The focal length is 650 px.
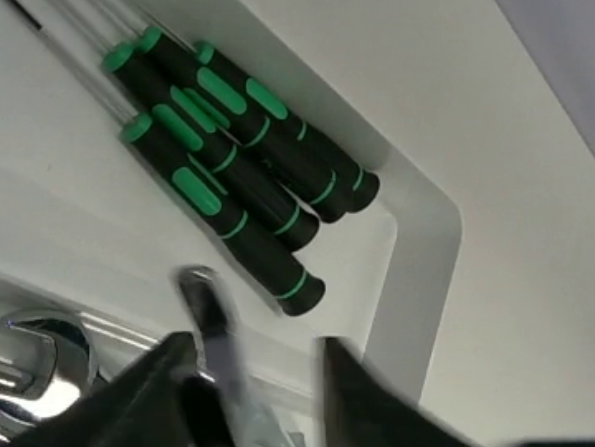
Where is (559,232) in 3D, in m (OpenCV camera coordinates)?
(0.187, 0.007, 0.465)

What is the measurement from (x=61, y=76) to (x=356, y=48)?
14.4cm

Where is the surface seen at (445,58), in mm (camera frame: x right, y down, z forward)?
(78, -86, 349)

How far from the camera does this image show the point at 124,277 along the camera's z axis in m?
0.20

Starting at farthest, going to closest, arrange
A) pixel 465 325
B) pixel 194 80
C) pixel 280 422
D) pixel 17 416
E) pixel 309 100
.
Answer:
1. pixel 465 325
2. pixel 280 422
3. pixel 309 100
4. pixel 194 80
5. pixel 17 416

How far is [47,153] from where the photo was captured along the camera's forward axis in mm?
187

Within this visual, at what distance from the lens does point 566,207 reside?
1.547 ft

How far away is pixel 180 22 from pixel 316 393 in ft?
0.51

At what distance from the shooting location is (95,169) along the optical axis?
19.8cm

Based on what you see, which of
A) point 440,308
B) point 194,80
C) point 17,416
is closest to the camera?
point 17,416

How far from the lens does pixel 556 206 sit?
45.9 centimetres

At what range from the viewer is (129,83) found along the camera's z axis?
0.20 meters

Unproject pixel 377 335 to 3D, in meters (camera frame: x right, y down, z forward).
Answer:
(0.037, 0.052, 0.297)

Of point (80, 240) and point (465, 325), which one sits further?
point (465, 325)

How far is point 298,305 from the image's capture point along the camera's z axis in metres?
0.25

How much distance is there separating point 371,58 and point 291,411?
0.16 m

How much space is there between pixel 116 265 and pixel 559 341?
1.227 feet

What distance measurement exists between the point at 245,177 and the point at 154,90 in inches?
1.66

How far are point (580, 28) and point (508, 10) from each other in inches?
2.03

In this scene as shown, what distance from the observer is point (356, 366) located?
11.9 centimetres

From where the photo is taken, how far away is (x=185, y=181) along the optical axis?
0.21 m

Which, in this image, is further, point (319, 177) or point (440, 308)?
point (440, 308)

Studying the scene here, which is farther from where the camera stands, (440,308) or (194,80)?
(440,308)
